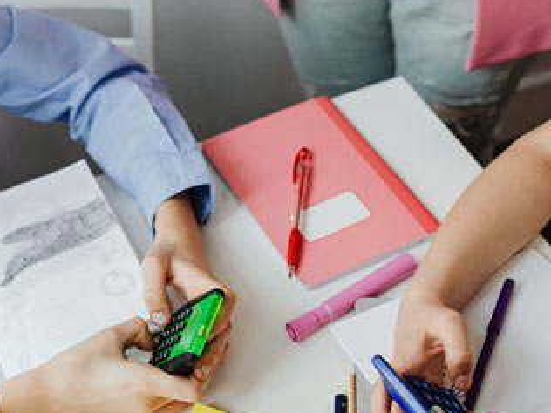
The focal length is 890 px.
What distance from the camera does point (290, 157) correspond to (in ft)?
3.13

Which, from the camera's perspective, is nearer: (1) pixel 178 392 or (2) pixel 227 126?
(1) pixel 178 392

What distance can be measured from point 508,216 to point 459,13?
0.37m

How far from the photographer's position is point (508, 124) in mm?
1979

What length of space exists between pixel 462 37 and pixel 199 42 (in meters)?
0.66

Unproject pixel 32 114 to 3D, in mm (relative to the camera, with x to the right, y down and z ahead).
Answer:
(-297, -113, 1066)

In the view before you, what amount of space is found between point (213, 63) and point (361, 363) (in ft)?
3.46

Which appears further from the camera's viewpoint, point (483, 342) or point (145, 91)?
point (145, 91)

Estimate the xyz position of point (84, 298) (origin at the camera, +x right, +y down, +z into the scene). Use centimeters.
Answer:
(-18, 9, 83)

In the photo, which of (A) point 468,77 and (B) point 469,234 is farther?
(A) point 468,77

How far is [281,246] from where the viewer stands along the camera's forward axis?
879 millimetres

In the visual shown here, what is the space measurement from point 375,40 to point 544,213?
459 millimetres

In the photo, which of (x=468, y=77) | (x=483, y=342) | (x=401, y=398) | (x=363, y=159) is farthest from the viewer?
(x=468, y=77)

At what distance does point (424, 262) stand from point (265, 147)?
0.24 m

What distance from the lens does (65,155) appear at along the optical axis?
174cm

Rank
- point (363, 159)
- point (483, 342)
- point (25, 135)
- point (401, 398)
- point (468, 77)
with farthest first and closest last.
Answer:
1. point (25, 135)
2. point (468, 77)
3. point (363, 159)
4. point (483, 342)
5. point (401, 398)

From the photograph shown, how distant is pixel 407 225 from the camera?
0.89 m

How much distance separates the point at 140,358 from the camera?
2.60 ft

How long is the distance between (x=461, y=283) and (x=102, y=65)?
489 millimetres

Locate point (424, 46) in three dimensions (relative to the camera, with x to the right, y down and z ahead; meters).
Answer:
(0.19, -0.21, 1.18)

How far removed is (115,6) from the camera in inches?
49.1

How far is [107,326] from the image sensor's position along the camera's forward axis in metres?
0.81

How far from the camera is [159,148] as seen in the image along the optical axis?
3.05 ft
